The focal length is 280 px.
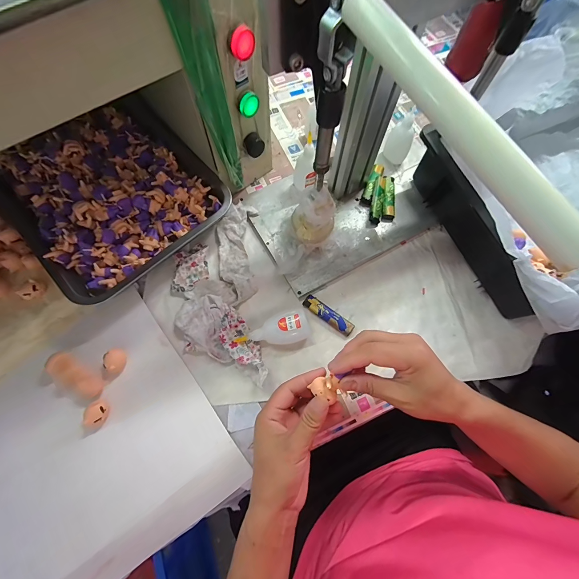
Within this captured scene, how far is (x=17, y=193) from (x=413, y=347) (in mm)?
590

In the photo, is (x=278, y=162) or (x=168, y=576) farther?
(x=168, y=576)

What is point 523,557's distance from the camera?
8.78 inches

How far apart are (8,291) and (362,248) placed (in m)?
0.51

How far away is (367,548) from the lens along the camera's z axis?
30.2cm

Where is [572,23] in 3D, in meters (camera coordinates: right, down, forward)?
(0.476, -0.446, 0.469)

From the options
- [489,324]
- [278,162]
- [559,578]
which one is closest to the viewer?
[559,578]

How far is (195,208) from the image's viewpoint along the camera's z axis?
42.3 cm

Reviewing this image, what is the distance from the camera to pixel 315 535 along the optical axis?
14.71 inches

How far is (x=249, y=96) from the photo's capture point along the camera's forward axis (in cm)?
35.0

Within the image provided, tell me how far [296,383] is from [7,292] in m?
0.42

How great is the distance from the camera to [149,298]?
41.2 centimetres

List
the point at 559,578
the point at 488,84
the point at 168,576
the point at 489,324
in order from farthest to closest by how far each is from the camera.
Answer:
the point at 168,576 → the point at 489,324 → the point at 488,84 → the point at 559,578

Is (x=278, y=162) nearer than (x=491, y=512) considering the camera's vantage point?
No

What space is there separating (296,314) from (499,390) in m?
0.51

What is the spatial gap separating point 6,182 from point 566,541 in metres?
0.78

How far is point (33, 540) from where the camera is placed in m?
0.31

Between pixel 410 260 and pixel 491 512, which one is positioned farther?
pixel 410 260

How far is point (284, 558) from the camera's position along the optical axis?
0.27 meters

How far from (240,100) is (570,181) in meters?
0.53

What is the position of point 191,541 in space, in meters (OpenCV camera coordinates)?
(-0.251, 0.645, 0.714)

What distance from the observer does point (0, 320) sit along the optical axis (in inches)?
14.96

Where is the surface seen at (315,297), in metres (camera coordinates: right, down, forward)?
(0.038, 0.012, 0.415)
